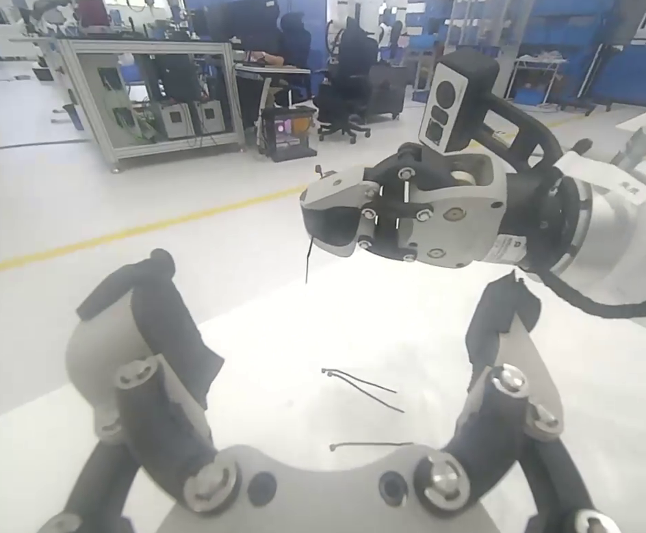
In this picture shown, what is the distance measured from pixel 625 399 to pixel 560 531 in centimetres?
43.1

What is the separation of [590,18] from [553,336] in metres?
5.798

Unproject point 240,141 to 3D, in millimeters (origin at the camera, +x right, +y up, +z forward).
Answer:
(-800, 1225, 3062)

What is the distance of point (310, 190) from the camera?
0.670 ft

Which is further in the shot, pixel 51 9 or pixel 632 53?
pixel 632 53

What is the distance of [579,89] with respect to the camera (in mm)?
4344

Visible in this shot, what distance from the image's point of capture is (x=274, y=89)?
299.4cm

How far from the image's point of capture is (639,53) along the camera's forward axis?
390.1cm

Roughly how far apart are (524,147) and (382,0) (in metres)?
4.796

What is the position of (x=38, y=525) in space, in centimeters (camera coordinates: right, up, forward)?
(-24.0, -21.9, 26.6)

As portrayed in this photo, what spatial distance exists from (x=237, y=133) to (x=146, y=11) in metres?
1.321

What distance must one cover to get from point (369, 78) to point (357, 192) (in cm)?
396.5

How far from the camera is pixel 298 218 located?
6.822 ft

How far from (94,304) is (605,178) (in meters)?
0.225

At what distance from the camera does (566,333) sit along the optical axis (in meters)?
0.425

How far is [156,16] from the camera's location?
2.917 m

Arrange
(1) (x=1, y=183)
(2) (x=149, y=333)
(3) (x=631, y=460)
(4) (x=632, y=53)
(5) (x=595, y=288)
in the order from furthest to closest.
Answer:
1. (4) (x=632, y=53)
2. (1) (x=1, y=183)
3. (3) (x=631, y=460)
4. (5) (x=595, y=288)
5. (2) (x=149, y=333)

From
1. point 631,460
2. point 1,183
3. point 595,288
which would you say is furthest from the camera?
point 1,183

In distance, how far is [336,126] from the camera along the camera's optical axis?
3.692 metres

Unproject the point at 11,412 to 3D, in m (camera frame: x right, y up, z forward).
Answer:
(-0.341, -0.161, 0.349)

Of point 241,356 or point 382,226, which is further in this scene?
point 241,356

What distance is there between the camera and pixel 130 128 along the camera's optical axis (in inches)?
105.03

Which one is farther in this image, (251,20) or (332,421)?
(251,20)
